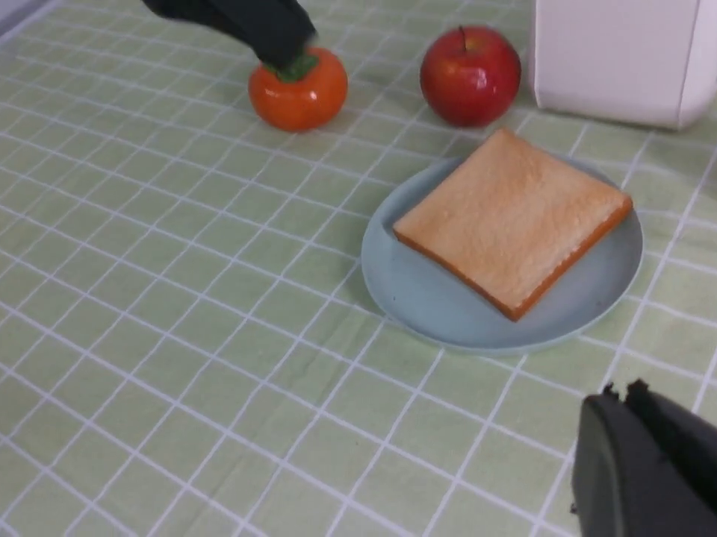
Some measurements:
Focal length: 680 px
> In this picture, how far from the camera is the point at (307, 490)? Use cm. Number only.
39.5
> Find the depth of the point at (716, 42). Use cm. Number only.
44.6
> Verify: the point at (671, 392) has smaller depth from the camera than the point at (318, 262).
yes
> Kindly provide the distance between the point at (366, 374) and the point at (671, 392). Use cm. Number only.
17.9
